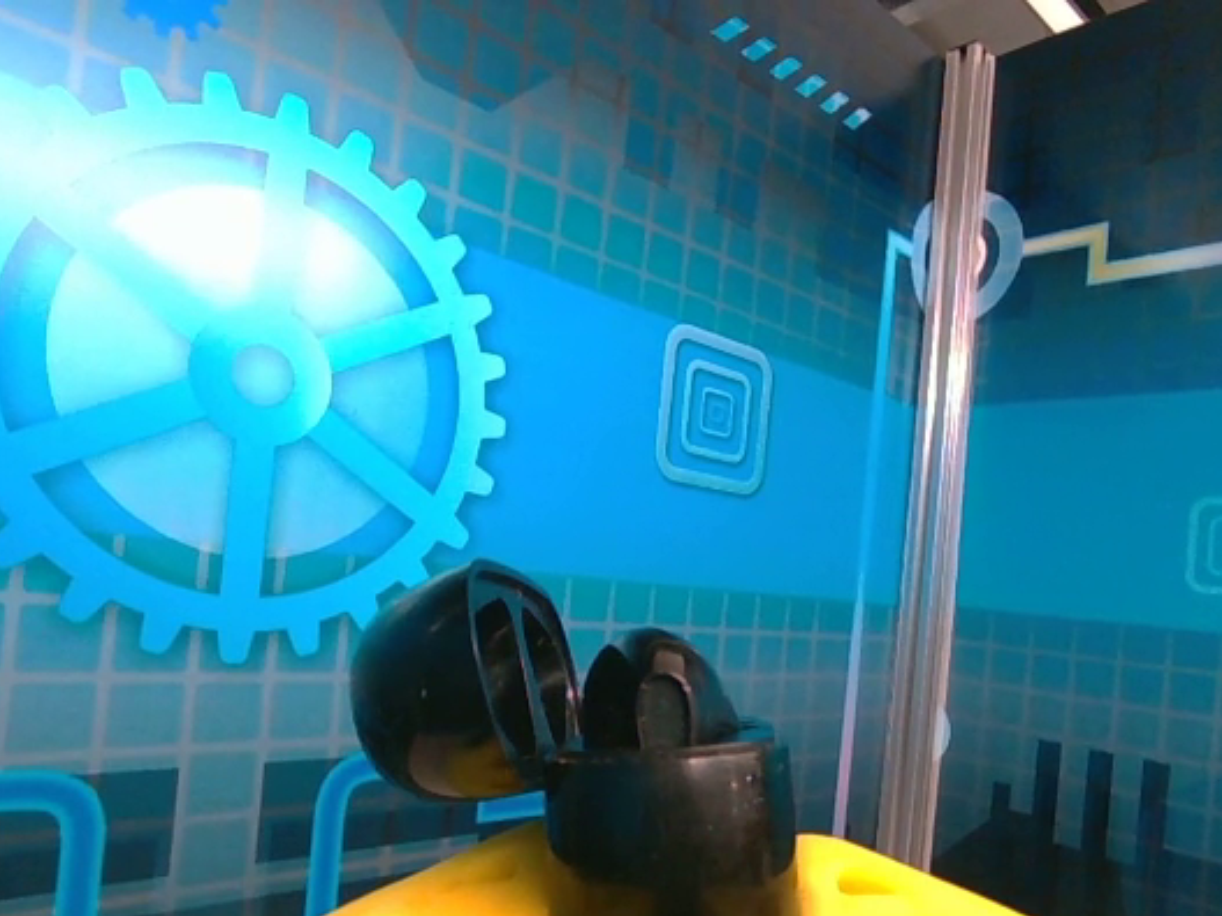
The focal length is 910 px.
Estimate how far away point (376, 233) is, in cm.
49.7
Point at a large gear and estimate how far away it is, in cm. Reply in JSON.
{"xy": [1, 462], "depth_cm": 38.6}
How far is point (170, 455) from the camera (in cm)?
43.1
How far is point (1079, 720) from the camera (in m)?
0.756
